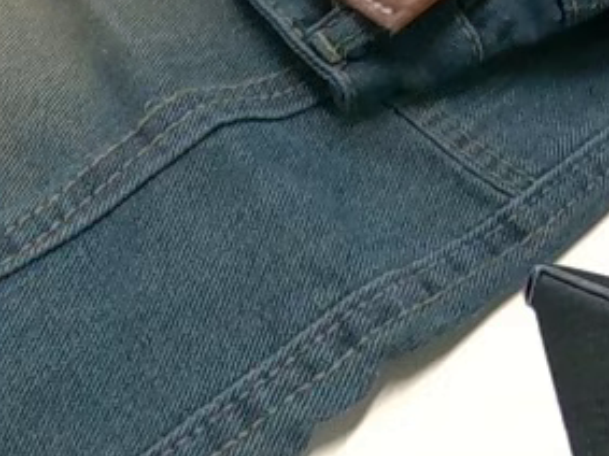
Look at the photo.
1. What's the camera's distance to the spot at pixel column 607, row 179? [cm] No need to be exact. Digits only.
23
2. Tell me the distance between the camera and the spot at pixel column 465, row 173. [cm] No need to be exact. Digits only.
23
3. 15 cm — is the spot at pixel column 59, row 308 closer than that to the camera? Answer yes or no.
no
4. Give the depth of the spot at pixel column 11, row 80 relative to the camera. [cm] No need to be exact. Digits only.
22
